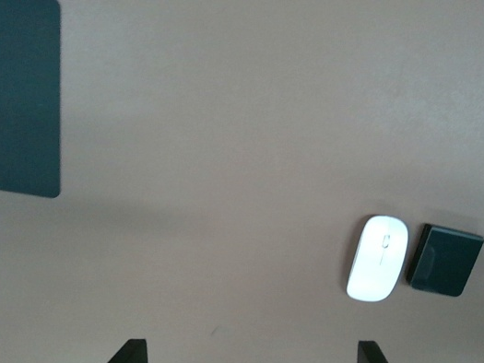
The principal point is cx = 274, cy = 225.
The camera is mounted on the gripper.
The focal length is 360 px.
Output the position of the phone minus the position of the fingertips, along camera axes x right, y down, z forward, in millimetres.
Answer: (223, -18, 273)
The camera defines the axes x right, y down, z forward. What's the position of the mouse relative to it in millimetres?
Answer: (121, 40, 422)
